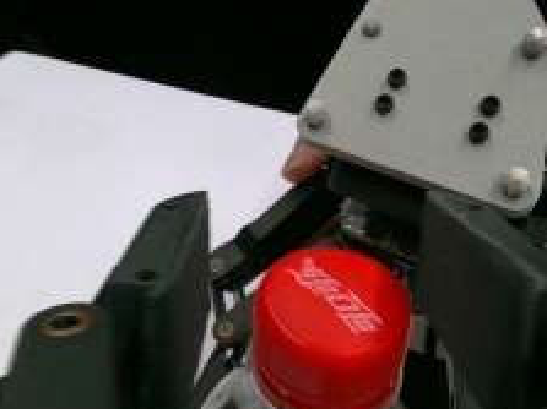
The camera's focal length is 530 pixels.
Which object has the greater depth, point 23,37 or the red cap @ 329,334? Point 23,37
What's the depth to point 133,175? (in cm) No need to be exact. Approximately 47 centimetres
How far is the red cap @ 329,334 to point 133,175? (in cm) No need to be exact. Approximately 39 centimetres
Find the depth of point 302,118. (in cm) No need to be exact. Approximately 12 centimetres
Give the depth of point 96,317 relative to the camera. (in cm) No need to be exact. Approximately 7 centimetres
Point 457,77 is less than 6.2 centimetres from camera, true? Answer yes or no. No
